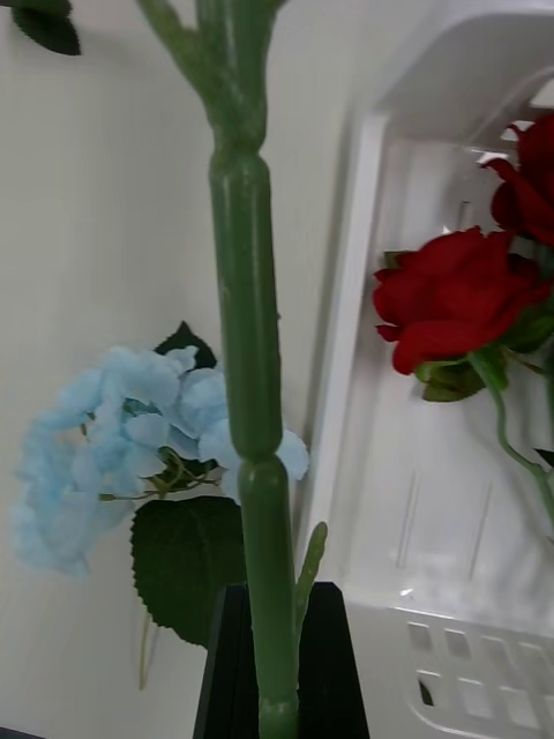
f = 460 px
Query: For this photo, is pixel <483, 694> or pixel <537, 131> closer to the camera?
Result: pixel <537, 131>
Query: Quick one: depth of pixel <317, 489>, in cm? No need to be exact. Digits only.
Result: 29
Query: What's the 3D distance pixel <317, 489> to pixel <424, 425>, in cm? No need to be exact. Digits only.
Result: 8
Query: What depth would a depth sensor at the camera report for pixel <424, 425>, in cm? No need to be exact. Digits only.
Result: 31
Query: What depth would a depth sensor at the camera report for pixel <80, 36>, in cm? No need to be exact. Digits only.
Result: 30
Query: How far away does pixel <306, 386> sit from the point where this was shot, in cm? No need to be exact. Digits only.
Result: 32
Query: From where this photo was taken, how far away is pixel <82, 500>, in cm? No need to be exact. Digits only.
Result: 25
